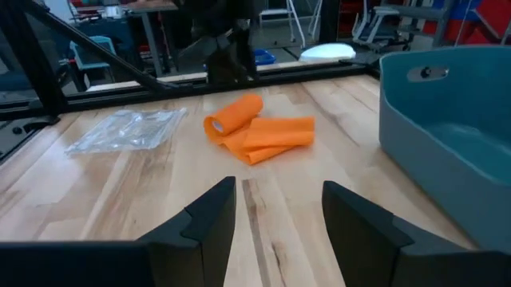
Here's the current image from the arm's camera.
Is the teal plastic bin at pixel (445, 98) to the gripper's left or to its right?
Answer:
Right
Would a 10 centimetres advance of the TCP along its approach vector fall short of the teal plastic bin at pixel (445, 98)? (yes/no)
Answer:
Yes
